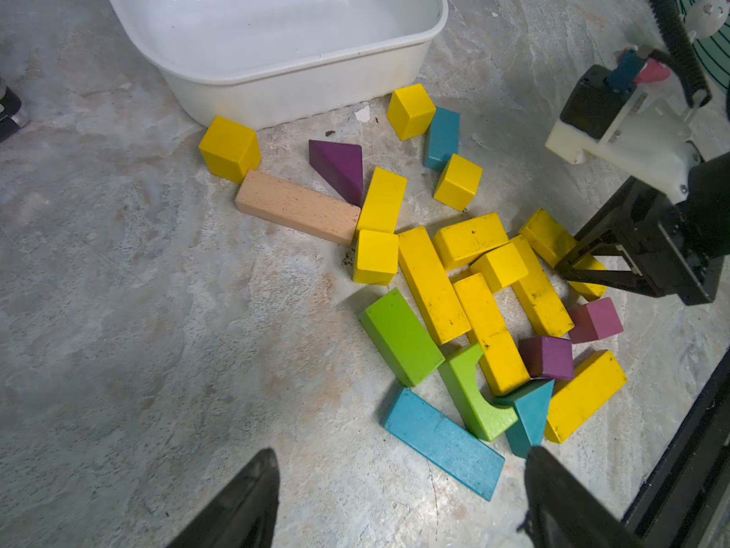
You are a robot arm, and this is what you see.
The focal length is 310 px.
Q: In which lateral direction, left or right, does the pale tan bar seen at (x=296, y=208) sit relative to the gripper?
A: For alignment with the pale tan bar seen at (x=296, y=208), the direction of travel is left.
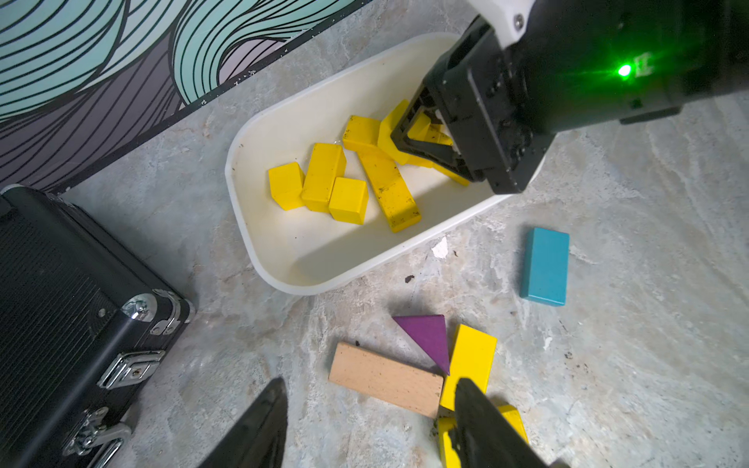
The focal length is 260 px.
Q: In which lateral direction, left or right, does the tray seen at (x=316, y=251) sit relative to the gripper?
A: For alignment with the tray seen at (x=316, y=251), the direction of travel is left.
